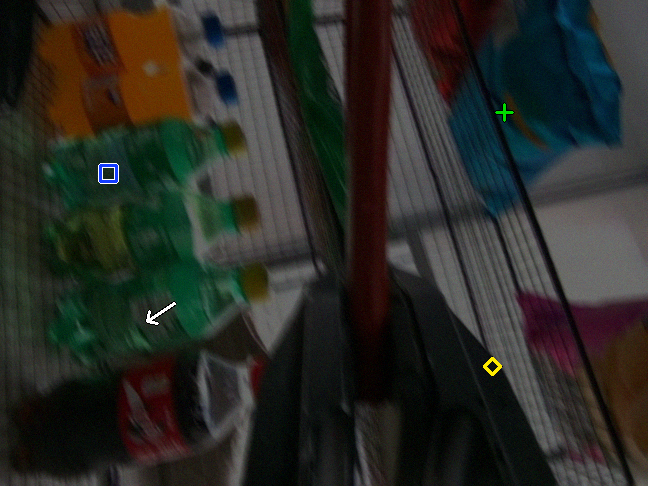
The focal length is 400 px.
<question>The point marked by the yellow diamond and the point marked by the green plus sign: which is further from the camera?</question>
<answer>the point marked by the green plus sign</answer>
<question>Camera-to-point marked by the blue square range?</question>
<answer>~31.6 cm</answer>
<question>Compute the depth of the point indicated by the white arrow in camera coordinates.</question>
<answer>~27.8 cm</answer>
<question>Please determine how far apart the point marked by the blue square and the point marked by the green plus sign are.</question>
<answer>~30.2 cm</answer>
